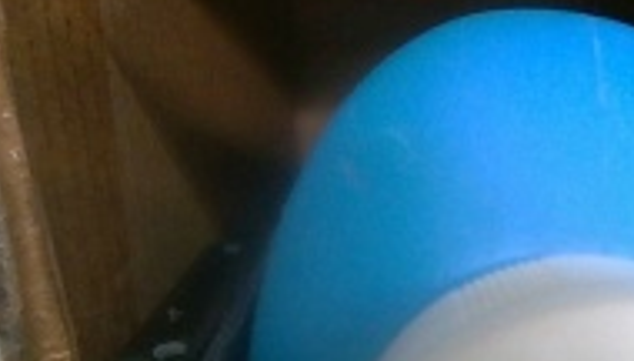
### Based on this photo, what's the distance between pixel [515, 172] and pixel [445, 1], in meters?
0.154 meters

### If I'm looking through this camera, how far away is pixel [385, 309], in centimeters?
6.8 centimeters

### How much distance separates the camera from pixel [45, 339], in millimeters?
68 millimeters

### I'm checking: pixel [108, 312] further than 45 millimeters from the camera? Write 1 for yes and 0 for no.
1

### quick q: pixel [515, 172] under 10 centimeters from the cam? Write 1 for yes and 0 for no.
1

